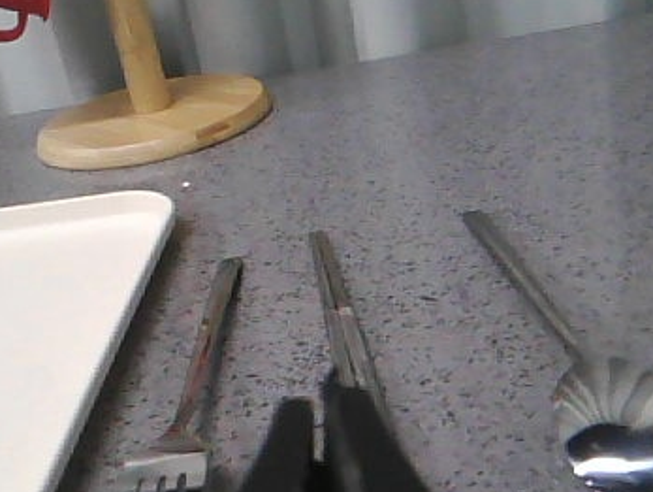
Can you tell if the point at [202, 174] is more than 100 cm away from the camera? no
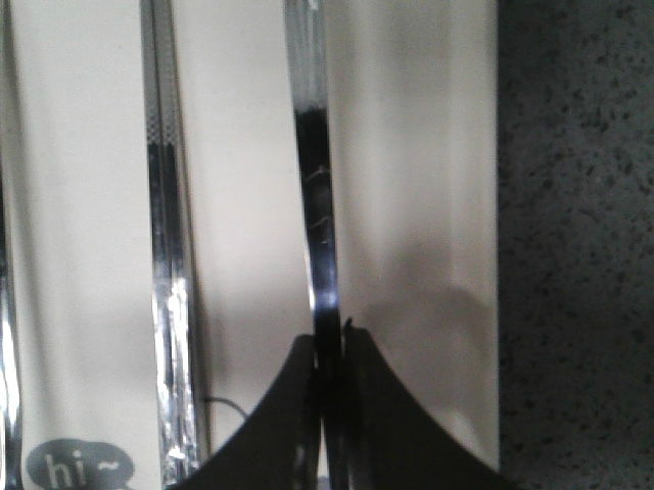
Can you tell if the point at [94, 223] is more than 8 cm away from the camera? yes
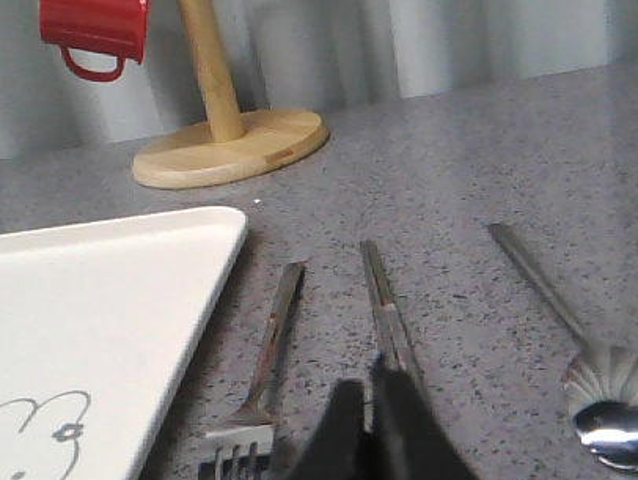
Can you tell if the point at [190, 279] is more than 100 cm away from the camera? no
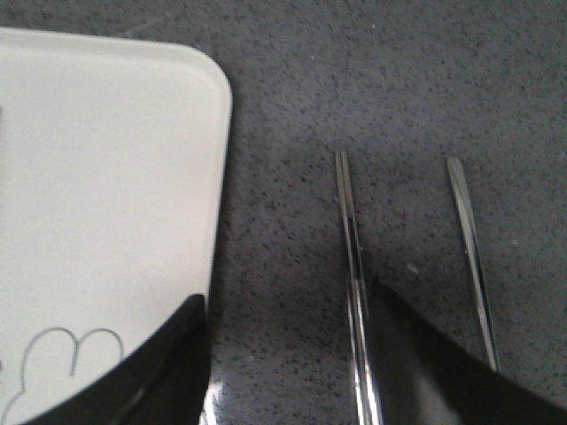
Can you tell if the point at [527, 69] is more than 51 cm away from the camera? no
